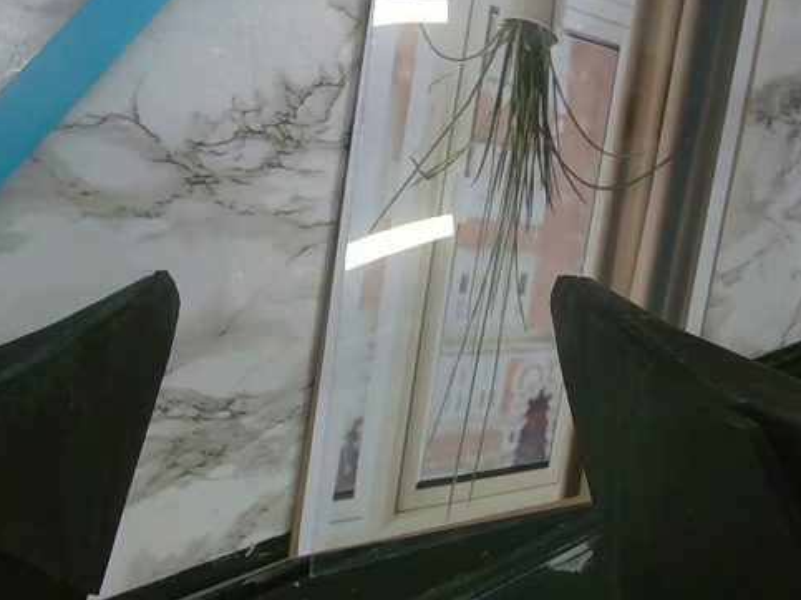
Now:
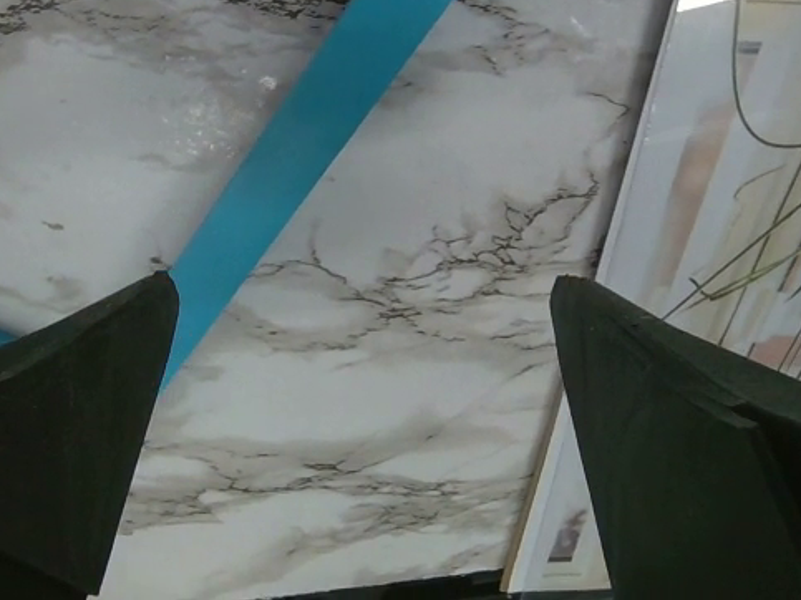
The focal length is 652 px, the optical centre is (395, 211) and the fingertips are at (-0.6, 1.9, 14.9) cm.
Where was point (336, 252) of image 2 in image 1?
[154, 110]
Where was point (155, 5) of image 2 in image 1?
out of view
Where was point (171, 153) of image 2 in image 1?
out of view
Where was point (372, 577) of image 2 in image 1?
[151, 567]
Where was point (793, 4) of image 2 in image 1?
out of view
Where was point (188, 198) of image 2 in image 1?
[29, 37]
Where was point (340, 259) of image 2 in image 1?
[157, 118]
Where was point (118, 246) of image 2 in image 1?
out of view
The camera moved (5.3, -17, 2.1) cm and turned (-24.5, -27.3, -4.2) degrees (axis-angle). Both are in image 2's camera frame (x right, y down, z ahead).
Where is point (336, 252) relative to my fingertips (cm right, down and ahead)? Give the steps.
Same point in image 1: (154, 110)
Lens distortion: small
Without the rotation = (154, 110) rotated by (24.5, 27.3, 4.2) degrees = (487, -214)
Parallax in y = -214 - 252 = -466 px
Pixels from centre = -214 - 211 = -425 px
Depth = (focal length · move down - pixels from centre · move ahead) / parallax = (652 · (-17) - (-425) · 2.1) / (-466) = (-11084 - (-892.5)) / (-466) = -10191.5 / (-466) = 21.9 cm
Right of the camera = (x - centre x) · depth / focal length = (336 - 395) · 21.9 / 652 = -2.0 cm
Down from the camera = (y - centre y) · depth / focal length = (252 - 211) · 21.9 / 652 = 1.4 cm
From the fingertips = (right, down, depth) - fingertips = (-2.0, 1.4, 21.9) - (-0.6, 1.9, 14.9) = (-1.4, -0.5, 7.0) cm
Would the fingertips close on that exact spot? no
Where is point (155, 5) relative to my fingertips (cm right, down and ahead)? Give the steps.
Same point in image 1: out of view, so can't triangulate
Estimated depth ≈ 17.2 cm
Right of the camera = (x - centre x) · depth / focal length = (155 - 395) · 17.2 / 652 = -6.3 cm
Down from the camera = (y - centre y) · depth / focal length = (5 - 211) · 17.2 / 652 = -5.4 cm
From the fingertips = (right, down, depth) - fingertips = (-6.3, -5.4, 17.2) - (-0.6, 1.9, 14.9) = (-5.7, -7.3, 2.3) cm
Would the fingertips close on that exact spot? no
